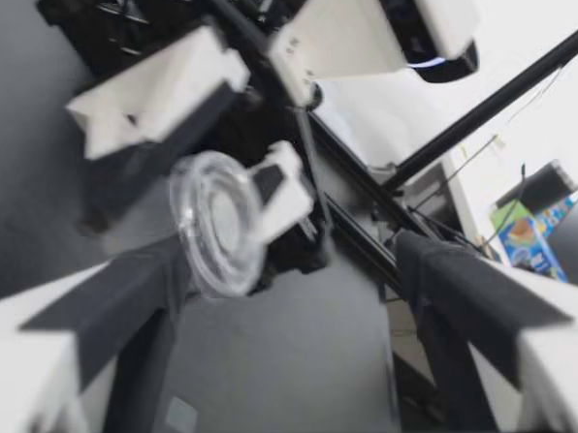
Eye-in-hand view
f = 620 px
If I'm looking through this camera, how far away is point (x=254, y=306)? Measure in inches. Return JSON.

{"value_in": 15.6}

How far does point (x=348, y=390) lie from the point of view of this shot? Measure in inches. Return JSON.

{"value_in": 16.5}

what is distance between point (x=354, y=154) and point (x=34, y=270)
Measure in inches. Return JSON.

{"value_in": 18.1}

Please give distance of point (x=242, y=404) from point (x=359, y=95). Measure in inches. Return JSON.

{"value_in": 18.4}

What's the distance between point (x=348, y=390) and point (x=29, y=144)? Measure in inches. Return JSON.

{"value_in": 9.9}

